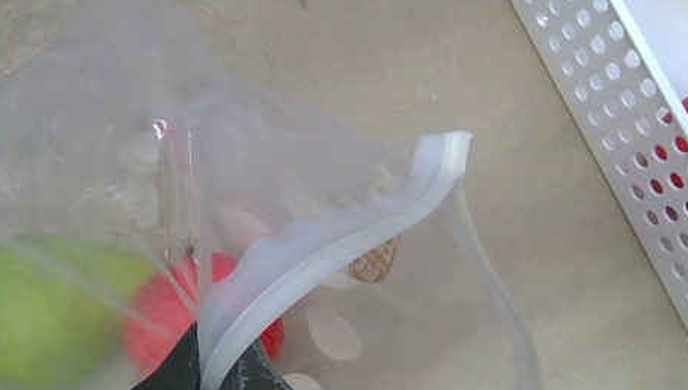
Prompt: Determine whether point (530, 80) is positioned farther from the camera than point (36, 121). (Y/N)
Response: Y

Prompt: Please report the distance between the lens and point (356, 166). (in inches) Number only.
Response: 13.8

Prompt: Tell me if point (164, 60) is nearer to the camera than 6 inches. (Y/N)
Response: N

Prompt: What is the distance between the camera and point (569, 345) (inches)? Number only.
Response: 14.1

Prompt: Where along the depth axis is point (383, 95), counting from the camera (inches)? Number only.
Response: 14.4

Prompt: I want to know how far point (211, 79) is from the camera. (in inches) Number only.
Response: 13.7

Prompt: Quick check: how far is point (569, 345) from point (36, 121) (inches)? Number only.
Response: 12.1

